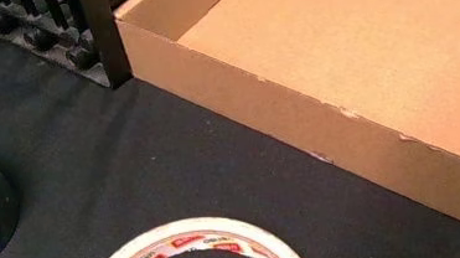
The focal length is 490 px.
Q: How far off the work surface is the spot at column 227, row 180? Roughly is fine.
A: 0.00 m
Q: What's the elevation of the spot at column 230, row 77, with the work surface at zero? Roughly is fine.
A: 0.03 m
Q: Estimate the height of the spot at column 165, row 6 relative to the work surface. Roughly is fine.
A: 0.03 m
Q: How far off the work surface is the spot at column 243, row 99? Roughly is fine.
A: 0.02 m
